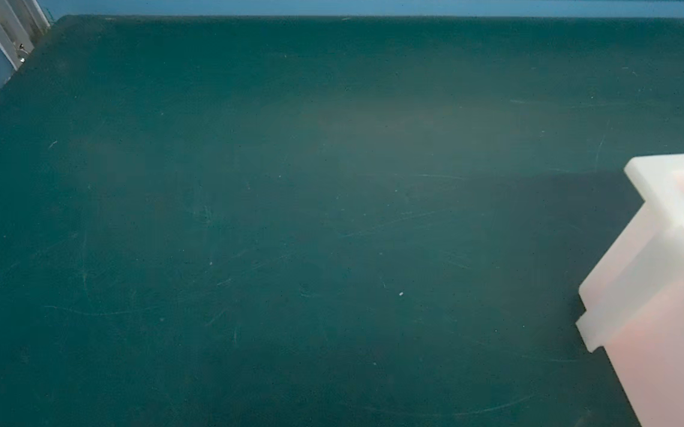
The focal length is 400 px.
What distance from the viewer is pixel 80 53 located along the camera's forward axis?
0.338 meters

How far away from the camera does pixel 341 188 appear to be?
0.244 meters

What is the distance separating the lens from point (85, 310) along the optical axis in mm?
202

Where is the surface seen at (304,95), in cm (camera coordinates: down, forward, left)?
(-8.0, 29.9, 2.7)

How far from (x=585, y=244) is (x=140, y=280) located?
237 mm

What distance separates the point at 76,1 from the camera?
1.265 feet

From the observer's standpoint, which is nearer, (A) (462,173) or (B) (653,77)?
(A) (462,173)

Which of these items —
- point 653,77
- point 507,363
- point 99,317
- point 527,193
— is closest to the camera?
point 507,363

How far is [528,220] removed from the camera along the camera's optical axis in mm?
226

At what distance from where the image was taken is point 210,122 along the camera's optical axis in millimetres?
283

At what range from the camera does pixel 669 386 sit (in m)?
0.135

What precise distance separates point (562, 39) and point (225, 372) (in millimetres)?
359

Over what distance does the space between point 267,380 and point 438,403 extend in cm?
7.4

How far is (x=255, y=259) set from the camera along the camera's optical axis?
215mm

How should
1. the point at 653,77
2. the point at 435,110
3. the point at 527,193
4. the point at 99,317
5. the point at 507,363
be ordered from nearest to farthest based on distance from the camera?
the point at 507,363
the point at 99,317
the point at 527,193
the point at 435,110
the point at 653,77

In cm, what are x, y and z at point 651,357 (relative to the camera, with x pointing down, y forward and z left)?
(5.1, 14.4, -11.7)

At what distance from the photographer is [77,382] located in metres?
0.181

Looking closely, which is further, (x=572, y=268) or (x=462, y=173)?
(x=462, y=173)

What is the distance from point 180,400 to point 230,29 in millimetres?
289

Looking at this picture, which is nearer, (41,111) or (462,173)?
(462,173)

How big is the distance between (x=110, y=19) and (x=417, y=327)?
369 millimetres

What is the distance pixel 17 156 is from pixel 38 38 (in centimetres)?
19.4

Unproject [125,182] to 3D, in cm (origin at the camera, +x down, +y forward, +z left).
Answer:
(-1.7, 25.2, 12.9)
